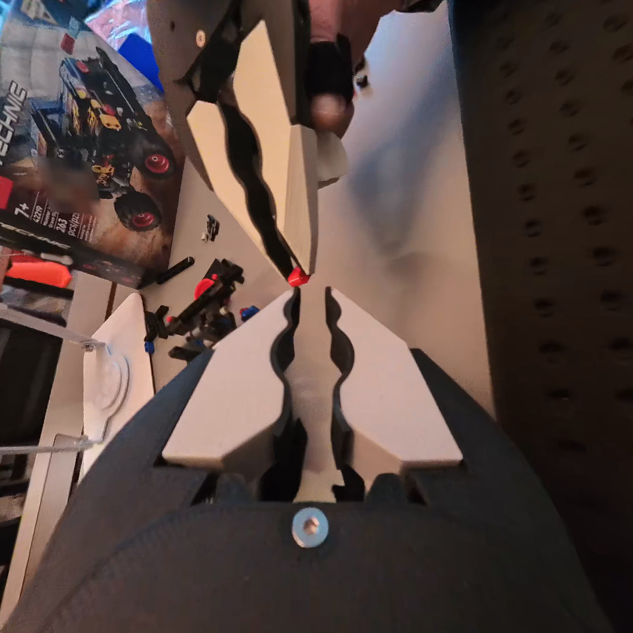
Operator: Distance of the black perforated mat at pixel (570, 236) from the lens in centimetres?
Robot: about 14.7 cm
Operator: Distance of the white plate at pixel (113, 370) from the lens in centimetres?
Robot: about 38.5 cm
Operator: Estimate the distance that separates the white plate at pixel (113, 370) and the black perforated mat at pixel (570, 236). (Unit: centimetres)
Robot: about 47.3 cm
